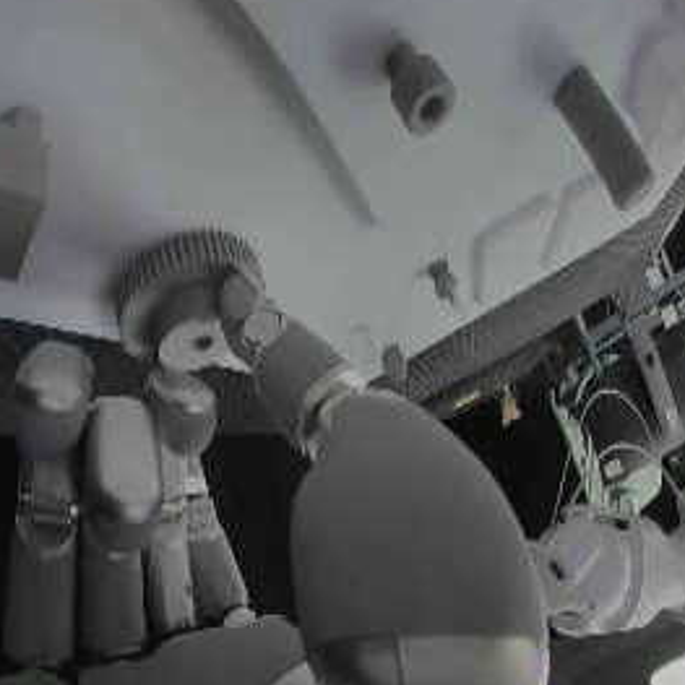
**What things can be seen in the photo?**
A grey robot hand, a round ridged part, several peg-like pieces on a pale surface, and some wires and machinery at the right.

**By how much does the camera's distance to the point at [261, 199] exceed its distance to the point at [162, 79] in inches? Just the number.**
1.9

**The point at [441, 248] and the short round peg at [418, 84]: which one is nearer to the camera?**
short round peg at [418, 84]

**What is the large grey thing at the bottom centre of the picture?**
The robot hand's thumb

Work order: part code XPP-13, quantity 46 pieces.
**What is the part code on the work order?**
XPP-13

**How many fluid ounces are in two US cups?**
16 fluid ounces

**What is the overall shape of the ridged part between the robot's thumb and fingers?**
Round, like a disc

**closer to camera: the gear at [175, 285] or the spot at [9, 188]?**
spot at [9, 188]

